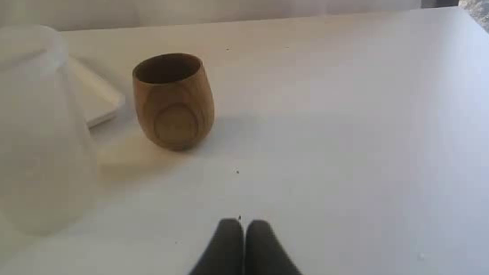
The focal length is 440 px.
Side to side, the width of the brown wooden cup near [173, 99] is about 7.9cm.
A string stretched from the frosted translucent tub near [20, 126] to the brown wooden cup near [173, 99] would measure 14.3cm.
